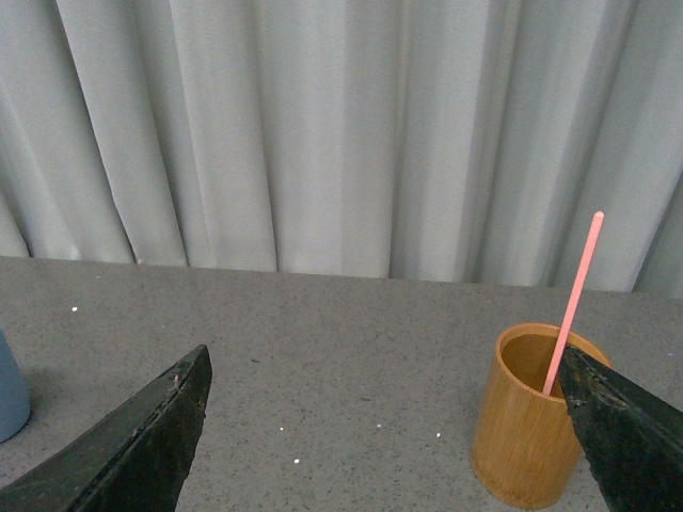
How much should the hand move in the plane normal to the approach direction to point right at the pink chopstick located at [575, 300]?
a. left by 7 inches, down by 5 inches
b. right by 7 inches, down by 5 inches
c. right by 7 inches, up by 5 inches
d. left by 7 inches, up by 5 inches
b
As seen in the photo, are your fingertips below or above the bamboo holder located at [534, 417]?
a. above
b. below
a
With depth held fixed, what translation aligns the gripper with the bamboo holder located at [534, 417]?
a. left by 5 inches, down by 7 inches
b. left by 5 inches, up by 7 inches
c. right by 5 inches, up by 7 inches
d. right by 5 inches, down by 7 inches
d
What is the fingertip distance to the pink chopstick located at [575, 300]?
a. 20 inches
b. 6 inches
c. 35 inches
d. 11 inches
d
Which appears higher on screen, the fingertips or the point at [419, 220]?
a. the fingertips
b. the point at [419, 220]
b
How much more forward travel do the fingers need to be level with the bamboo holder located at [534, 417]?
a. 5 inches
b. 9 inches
a
